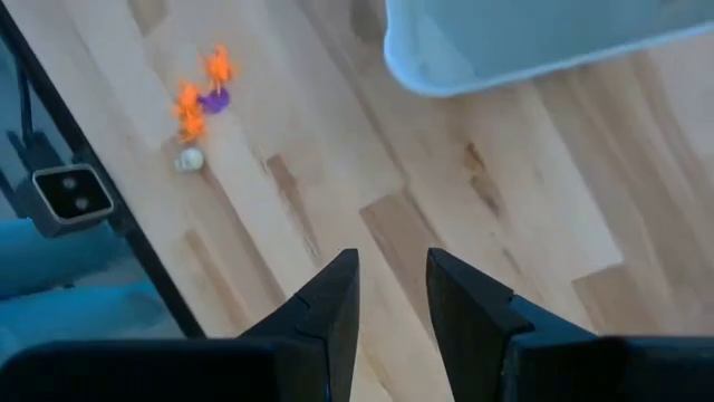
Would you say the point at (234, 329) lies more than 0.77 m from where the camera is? No.
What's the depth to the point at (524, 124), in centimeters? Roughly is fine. Somewhere near 21 cm.
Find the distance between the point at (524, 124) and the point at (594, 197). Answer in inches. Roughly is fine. They're about 2 in apart.
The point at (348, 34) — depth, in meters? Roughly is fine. 0.23 m.
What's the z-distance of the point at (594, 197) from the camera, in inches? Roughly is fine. The camera is 8 in from the point at (594, 197).
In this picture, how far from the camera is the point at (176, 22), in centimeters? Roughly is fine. Depth: 26 cm.
